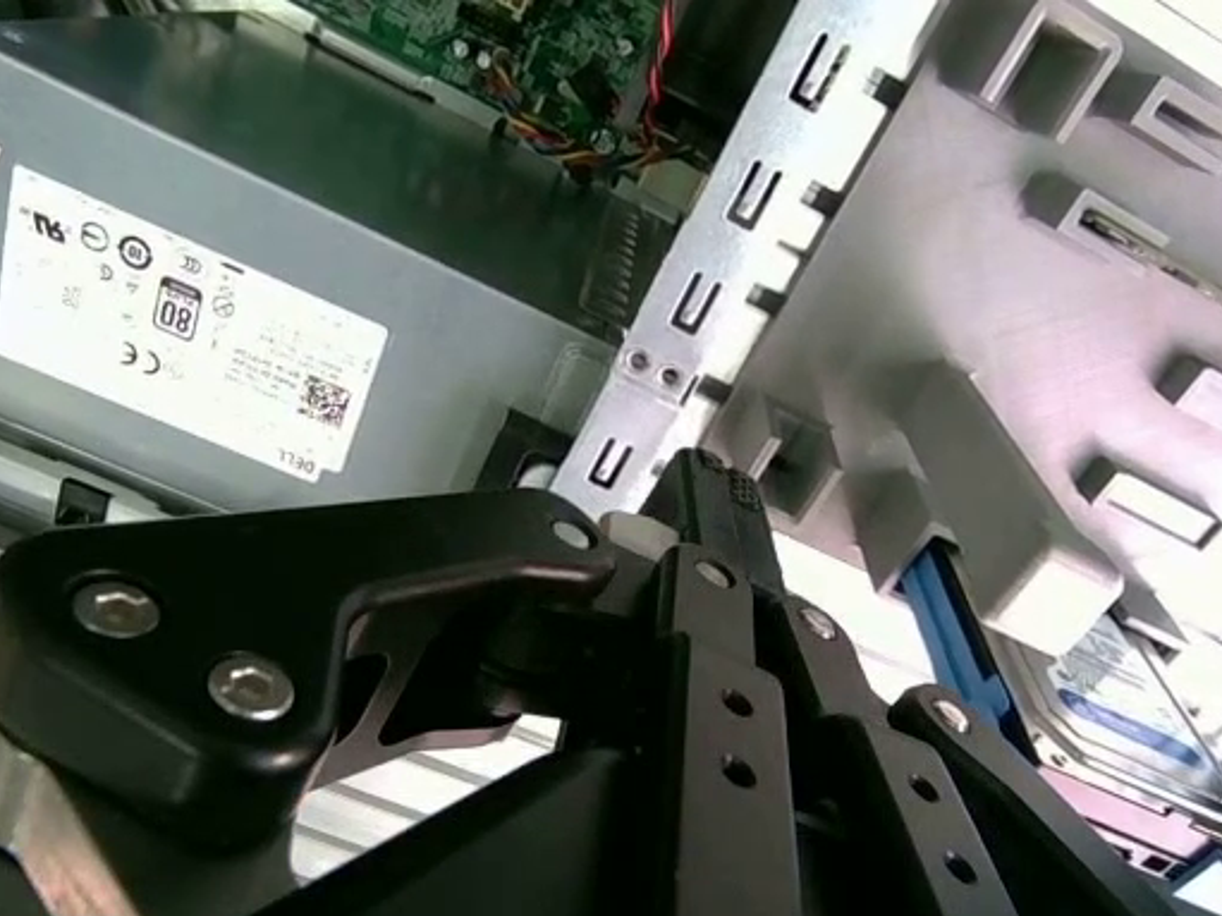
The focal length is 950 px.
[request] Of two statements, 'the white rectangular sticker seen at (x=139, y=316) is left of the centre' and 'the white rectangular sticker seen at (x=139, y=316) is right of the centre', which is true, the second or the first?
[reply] the first
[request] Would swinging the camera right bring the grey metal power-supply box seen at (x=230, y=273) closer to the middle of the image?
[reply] no
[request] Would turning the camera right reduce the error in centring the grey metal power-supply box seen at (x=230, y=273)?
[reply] no
